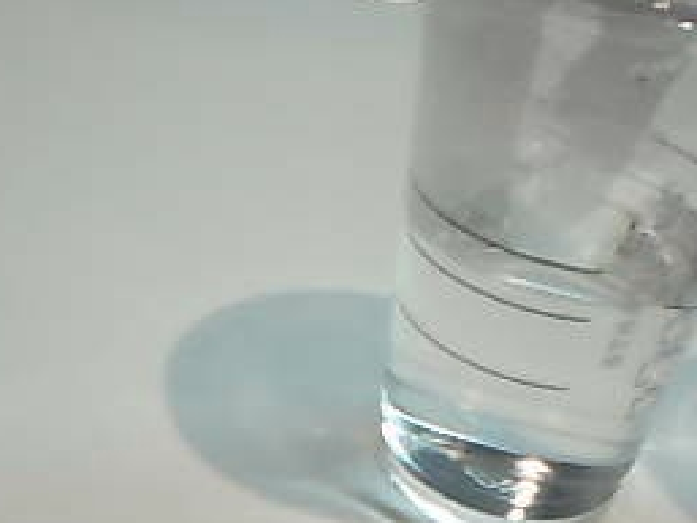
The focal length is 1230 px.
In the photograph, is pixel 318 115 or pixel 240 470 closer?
pixel 240 470

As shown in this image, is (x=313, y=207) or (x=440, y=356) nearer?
(x=440, y=356)

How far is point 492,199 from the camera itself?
0.26 m

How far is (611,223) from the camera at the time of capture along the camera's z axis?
9.93 inches

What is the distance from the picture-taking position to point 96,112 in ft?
1.56

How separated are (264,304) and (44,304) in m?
0.07

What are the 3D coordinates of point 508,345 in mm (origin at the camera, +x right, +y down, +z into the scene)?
(35, 19, 272)

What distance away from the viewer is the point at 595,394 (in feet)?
0.91

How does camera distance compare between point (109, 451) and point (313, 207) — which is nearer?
point (109, 451)

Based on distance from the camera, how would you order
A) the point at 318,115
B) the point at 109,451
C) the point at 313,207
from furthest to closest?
the point at 318,115
the point at 313,207
the point at 109,451

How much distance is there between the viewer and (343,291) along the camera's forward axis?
393mm

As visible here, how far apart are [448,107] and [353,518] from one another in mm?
108

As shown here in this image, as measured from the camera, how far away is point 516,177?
251 millimetres

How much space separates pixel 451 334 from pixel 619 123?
6.4cm

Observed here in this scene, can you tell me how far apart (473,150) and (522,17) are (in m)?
0.03

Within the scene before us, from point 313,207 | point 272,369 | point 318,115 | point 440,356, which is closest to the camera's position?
point 440,356

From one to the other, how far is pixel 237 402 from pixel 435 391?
0.07m

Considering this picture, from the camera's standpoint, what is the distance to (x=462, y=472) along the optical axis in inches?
11.62

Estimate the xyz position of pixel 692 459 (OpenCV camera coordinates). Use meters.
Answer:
(0.096, 0.055, 0.344)

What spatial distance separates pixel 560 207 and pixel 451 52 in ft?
0.12

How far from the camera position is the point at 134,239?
40.1cm

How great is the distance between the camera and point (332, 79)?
1.748ft

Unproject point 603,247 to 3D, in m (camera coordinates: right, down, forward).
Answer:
(0.052, -0.002, 0.255)
